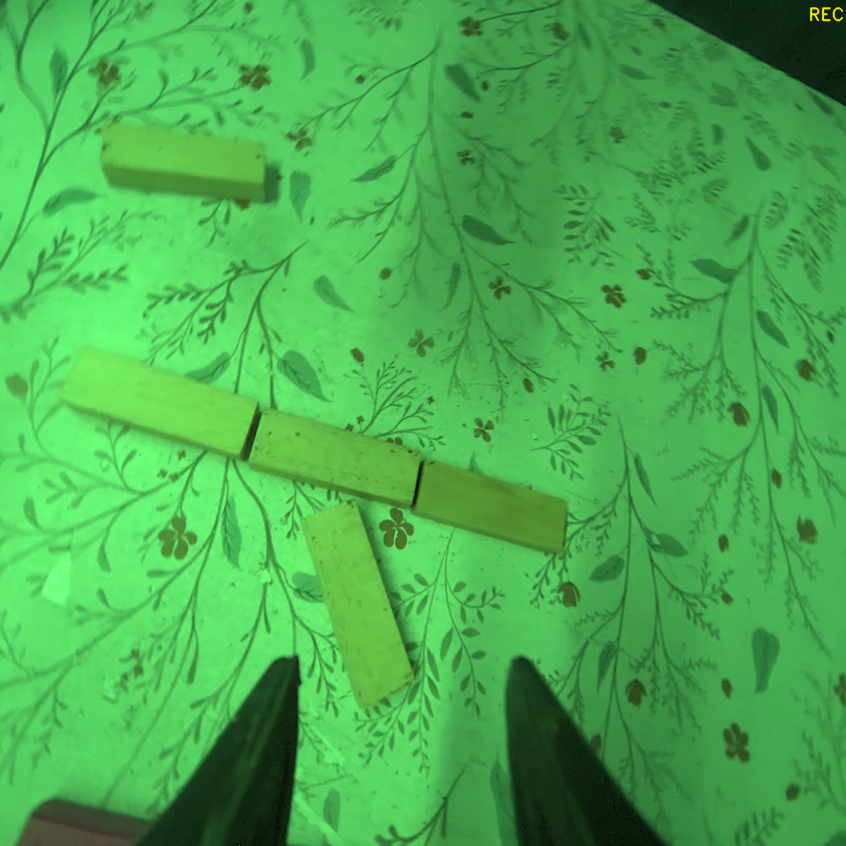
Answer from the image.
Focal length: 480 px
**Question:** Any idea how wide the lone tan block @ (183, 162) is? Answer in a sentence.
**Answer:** The real width of the lone tan block @ (183, 162) is roughly 3 centimeters.

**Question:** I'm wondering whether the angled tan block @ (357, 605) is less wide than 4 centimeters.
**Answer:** Yes

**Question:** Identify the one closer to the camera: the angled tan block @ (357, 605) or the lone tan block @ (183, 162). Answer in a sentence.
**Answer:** From the camera's viewpoint, the closer of the angled tan block @ (357, 605) and the lone tan block @ (183, 162) is the angled tan block.

